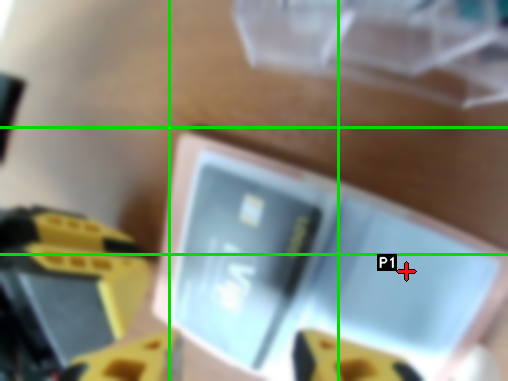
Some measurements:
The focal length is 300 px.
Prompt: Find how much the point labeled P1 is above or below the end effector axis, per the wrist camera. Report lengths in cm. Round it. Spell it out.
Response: up: one centimetre

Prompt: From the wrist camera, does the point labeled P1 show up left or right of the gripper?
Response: right

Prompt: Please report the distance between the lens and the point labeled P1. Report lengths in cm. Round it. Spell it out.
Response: ten centimetres

